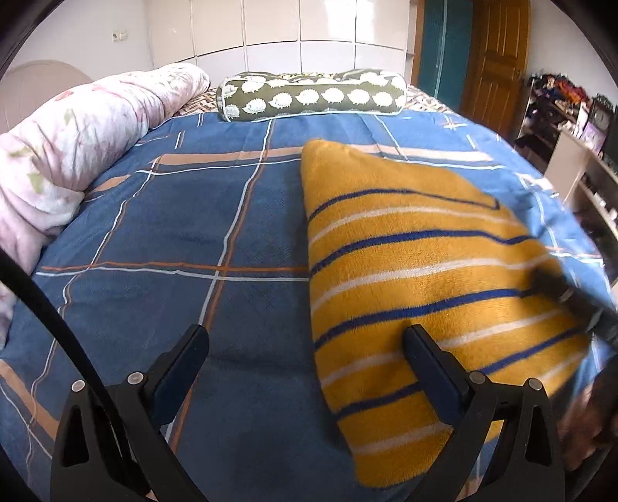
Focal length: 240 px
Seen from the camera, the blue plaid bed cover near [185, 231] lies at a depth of 22 cm.
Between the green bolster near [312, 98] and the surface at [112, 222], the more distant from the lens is the green bolster near [312, 98].
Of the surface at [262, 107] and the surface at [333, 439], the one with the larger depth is the surface at [262, 107].
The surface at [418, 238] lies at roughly 13 cm from the camera.
